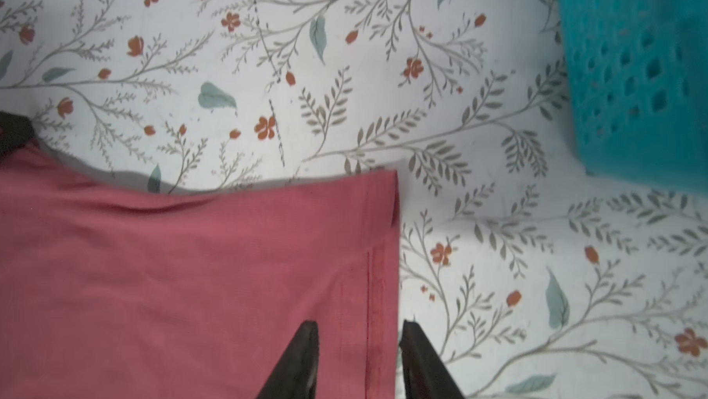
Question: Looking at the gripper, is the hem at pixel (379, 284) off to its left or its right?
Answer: right

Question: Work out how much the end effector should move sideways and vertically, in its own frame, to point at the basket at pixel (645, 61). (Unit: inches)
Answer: 4.0 inches right; 3.3 inches up

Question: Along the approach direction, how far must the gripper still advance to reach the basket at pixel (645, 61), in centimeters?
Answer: 3.8 centimeters

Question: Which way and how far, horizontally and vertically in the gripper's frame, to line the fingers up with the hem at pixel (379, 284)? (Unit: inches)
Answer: 0.5 inches right; 1.6 inches down

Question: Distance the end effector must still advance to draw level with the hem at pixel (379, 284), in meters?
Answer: 0.062 meters

